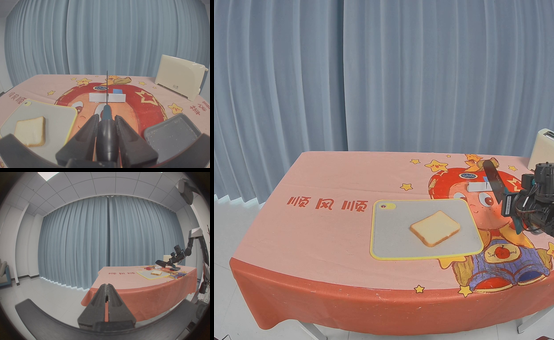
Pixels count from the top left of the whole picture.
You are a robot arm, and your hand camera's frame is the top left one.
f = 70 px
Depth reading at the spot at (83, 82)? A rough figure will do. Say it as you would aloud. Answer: thirty-five centimetres
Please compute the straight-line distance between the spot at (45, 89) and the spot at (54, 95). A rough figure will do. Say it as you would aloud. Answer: ten centimetres
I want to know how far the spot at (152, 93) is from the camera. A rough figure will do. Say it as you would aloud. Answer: twenty-five centimetres
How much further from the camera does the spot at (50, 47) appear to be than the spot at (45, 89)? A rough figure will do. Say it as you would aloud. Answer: fifty-three centimetres
